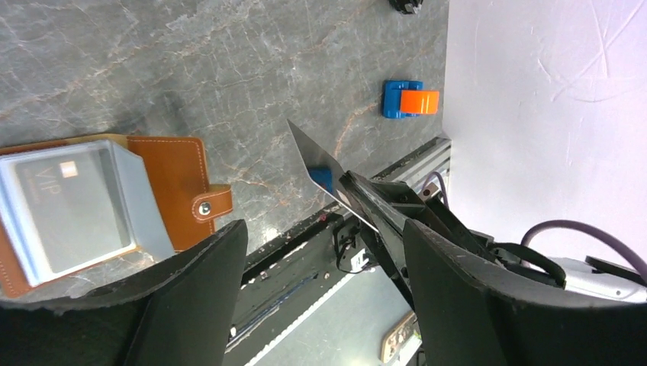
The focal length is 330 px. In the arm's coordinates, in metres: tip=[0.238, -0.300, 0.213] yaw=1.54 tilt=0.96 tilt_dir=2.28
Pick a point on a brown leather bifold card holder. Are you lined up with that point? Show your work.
Brown leather bifold card holder: pixel (194, 201)
Where the gripper would land if lowered vertically: (182, 170)
Offset right in the image ≈ -0.001 m
Offset up in the image ≈ -0.020 m
Image right, in the arm's axes = (cos(yaw), sin(yaw)) = (cos(1.54), sin(1.54)) = (0.031, 1.000)
Image up, in the arm's axes = (-sin(yaw), cos(yaw)) = (-1.000, 0.031)
Move = offset right · image right + offset up · image up = -0.001 · (0.031, 1.000) + (-0.020) · (-1.000, 0.031) = (0.020, -0.002) m
New position = tip + move = (0.238, -0.300) + (0.020, -0.002) = (0.258, -0.302) m
Length of the move = √(0.020² + (-0.002)²) = 0.02010 m
Lined up (within 0.02 m)? 0.02010 ≥ 0.02, so no
